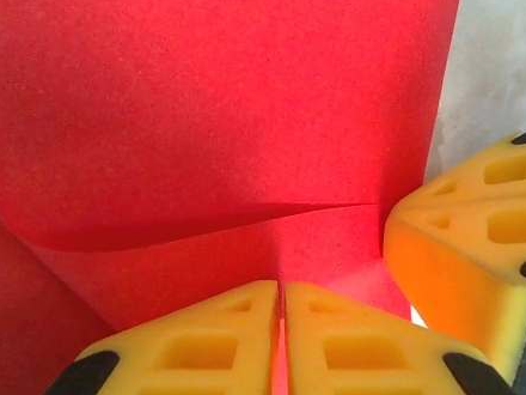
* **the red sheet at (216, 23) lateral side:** Left.
